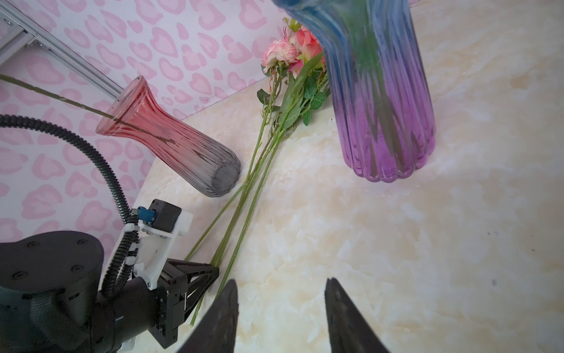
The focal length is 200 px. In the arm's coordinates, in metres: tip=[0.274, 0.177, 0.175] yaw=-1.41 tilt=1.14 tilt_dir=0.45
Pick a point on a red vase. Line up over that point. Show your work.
Red vase: at (202, 161)
Spot straight below the gripper: (359, 304)
Gap right in the picture ≈ -0.206 m
Gap up in the picture ≈ 0.209 m
Picture right, in the arm's axes = (cos(yaw), sin(yaw)) = (cos(-1.41), sin(-1.41)) = (0.160, -0.987)
Picture up, in the arm's axes = (-sin(yaw), cos(yaw)) = (0.987, 0.160)
Move = gap right * picture right + gap up * picture up = -0.206 * (0.160, -0.987) + 0.209 * (0.987, 0.160) = (0.173, 0.237) m
Goal = tip + move = (0.274, 0.177) + (0.173, 0.237) = (0.447, 0.414) m
Distance to move = sqrt(0.173^2 + 0.237^2) = 0.293 m
Lined up before moving (within 0.02 m)? 0.293 >= 0.02, so no
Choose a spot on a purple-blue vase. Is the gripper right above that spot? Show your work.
Purple-blue vase: at (363, 31)
Spot straight below the gripper: (359, 304)
Gap right in the picture ≈ 0.073 m
Gap up in the picture ≈ 0.132 m
Picture right, in the arm's axes = (cos(yaw), sin(yaw)) = (cos(-1.41), sin(-1.41)) = (0.160, -0.987)
Picture up, in the arm's axes = (-sin(yaw), cos(yaw)) = (0.987, 0.160)
Move = gap right * picture right + gap up * picture up = 0.073 * (0.160, -0.987) + 0.132 * (0.987, 0.160) = (0.142, -0.051) m
Goal = tip + move = (0.274, 0.177) + (0.142, -0.051) = (0.416, 0.126) m
Distance to move = sqrt(0.142^2 + (-0.051)^2) = 0.151 m
Lined up (within 0.02 m)? 0.151 >= 0.02, so no
